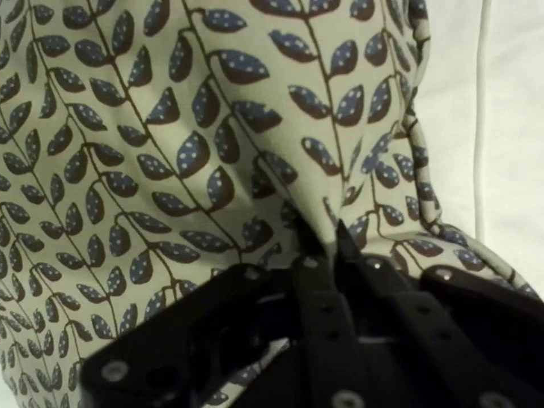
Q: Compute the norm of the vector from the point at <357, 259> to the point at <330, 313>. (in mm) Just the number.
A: 40
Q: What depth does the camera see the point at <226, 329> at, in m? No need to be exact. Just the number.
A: 0.11
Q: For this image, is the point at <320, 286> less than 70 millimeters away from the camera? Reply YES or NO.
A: NO
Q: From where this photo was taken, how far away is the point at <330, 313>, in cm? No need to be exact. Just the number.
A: 10
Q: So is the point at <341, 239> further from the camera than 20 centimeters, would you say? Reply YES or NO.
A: NO
